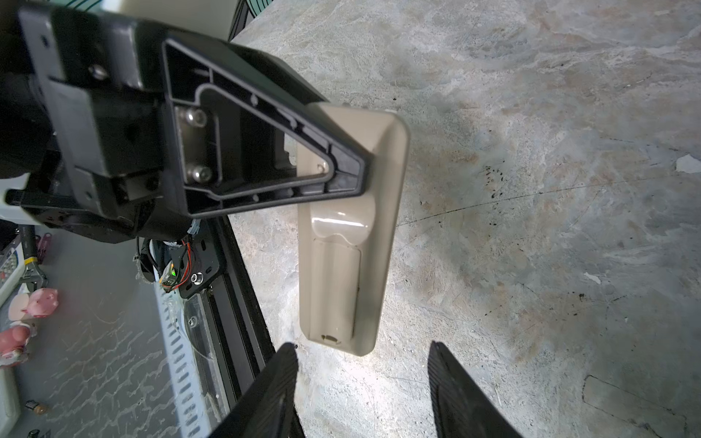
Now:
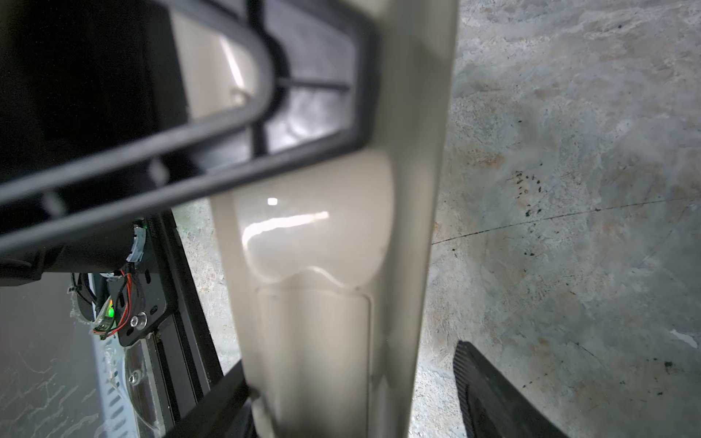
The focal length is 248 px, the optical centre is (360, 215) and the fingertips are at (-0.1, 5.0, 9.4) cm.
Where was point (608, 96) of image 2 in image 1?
[551, 114]
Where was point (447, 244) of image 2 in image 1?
[435, 218]
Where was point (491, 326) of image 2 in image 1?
[464, 275]
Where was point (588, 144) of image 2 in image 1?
[536, 147]
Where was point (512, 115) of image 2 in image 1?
[484, 126]
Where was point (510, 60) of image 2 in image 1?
[485, 86]
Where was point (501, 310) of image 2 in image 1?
[472, 263]
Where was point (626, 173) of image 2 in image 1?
[561, 167]
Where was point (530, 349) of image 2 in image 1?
[491, 289]
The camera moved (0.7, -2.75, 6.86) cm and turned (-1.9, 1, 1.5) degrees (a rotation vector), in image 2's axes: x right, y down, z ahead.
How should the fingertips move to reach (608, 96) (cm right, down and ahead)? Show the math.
Match in image 1: (551, 114)
Lens distortion: small
Without the rotation = (551, 114) rotated by (1.9, -1, -1.5) degrees = (544, 101)
Disparity in x = 544 - 608 = -64 px
Pixels from centre = 544 - 360 = 184 px
Depth = (focal length * move right - pixels from centre * move ahead) / disparity = (248 * 0.7 - 184 * 6.86) / (-64) = (173.6 - 1262.24) / (-64) = -1088.64 / (-64) = 17.0 cm
Right of the camera: about 17.1 cm
Down from the camera: about -7.7 cm
Offset = (right, down, depth) - fingertips = (17.1, -7.7, 17.0) - (-0.1, 5.0, 9.4) = (17.2, -12.7, 7.6) cm
Would the fingertips close on that exact spot? no
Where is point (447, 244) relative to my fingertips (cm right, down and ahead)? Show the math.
Match in image 1: (435, 218)
Lens distortion: small
Without the rotation = (435, 218) rotated by (1.9, -1, -1.5) degrees = (430, 208)
Disparity in y = 208 - 244 = -36 px
Pixels from centre = 208 - 215 = -7 px
Depth = (focal length * move down - pixels from centre * move ahead) / disparity = (248 * (-2.75) - (-7) * 6.86) / (-36) = (-682 - (-48.02)) / (-36) = -633.98 / (-36) = 17.6 cm
Right of the camera = (x - centre x) * depth / focal length = (447 - 360) * 17.6 / 248 = 6.2 cm
Down from the camera = (y - centre y) * depth / focal length = (244 - 215) * 17.6 / 248 = 2.1 cm
Offset = (right, down, depth) - fingertips = (6.2, 2.1, 17.6) - (-0.1, 5.0, 9.4) = (6.3, -2.9, 8.2) cm
Would the fingertips close on that exact spot? no
